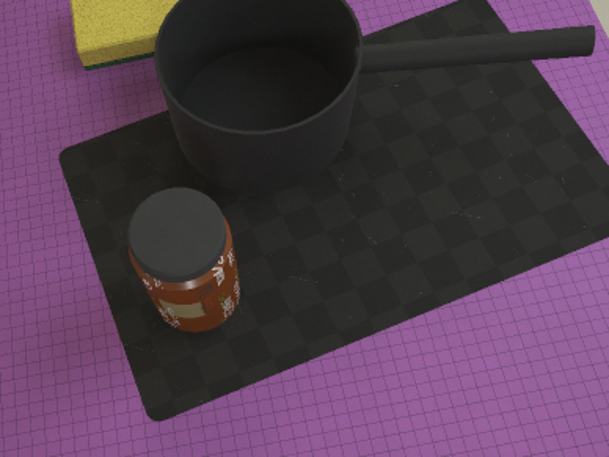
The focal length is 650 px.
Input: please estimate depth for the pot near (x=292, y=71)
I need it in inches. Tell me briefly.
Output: It's roughly 25.6 in from the lens.
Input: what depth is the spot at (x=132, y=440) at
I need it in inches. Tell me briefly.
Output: Its depth is about 19.4 in.
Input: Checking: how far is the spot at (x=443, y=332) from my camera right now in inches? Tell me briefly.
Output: The spot at (x=443, y=332) sits about 21.3 in away.
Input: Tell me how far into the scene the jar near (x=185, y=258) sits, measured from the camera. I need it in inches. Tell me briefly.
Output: Close to 17.0 in.
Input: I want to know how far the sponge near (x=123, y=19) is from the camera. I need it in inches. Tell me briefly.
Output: Depth: 25.3 in.
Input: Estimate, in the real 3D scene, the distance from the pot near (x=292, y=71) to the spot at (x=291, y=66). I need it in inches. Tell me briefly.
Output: Looks like 0.2 in.
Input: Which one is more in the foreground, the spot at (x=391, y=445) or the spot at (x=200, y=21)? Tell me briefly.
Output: Pretty sure it's the spot at (x=391, y=445).
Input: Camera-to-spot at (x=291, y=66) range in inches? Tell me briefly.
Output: Looks like 25.7 in.
